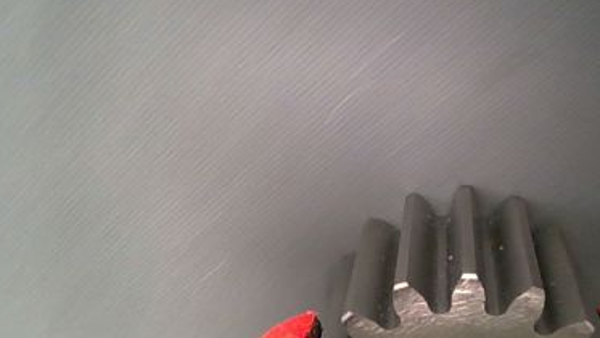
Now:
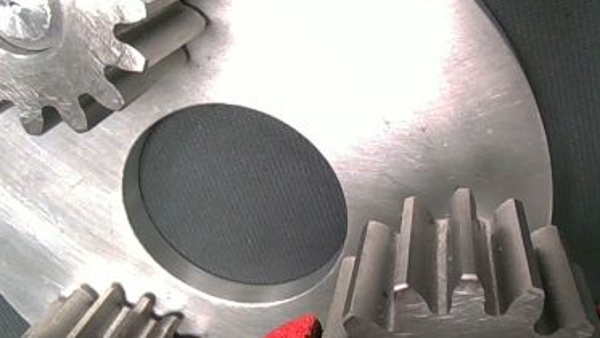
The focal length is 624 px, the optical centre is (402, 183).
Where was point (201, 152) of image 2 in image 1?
out of view
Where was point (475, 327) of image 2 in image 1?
moved
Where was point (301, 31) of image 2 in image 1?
out of view
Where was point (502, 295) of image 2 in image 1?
on the gripper
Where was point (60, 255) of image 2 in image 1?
out of view
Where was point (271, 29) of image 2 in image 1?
out of view
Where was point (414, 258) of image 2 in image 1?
on the gripper
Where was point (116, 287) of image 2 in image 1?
out of view
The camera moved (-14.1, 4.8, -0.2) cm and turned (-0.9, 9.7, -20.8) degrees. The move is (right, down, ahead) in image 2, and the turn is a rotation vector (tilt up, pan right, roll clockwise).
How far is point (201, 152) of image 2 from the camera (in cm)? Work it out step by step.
Same point in image 1: out of view, so can't triangulate
Depth by eye ~ 12.3 cm
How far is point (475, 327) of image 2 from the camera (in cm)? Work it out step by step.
Same point in image 1: it moved, so can't triangulate
Depth by eye ~ 7.8 cm
